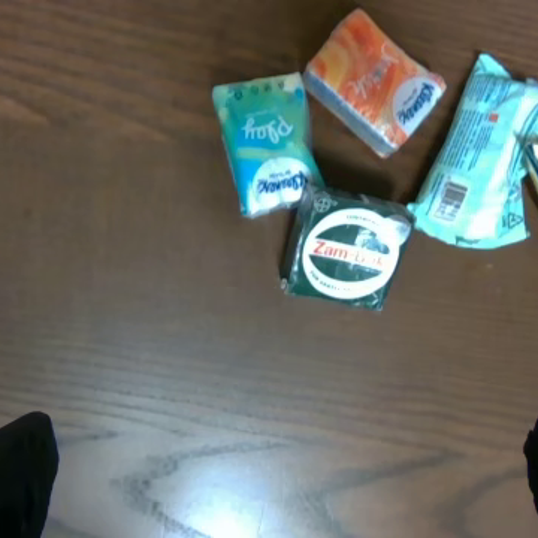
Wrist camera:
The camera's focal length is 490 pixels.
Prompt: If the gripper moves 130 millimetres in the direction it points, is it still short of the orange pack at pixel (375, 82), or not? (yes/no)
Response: yes

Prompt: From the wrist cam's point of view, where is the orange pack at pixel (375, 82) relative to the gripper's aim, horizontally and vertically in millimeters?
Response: You'd go 51 millimetres right and 46 millimetres up.

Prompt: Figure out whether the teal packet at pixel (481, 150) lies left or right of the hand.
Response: My answer: right.

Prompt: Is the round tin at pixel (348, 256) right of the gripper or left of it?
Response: Easy: right.

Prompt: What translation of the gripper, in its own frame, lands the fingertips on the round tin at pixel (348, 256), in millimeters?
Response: Go 34 millimetres right, 43 millimetres down and 182 millimetres forward.

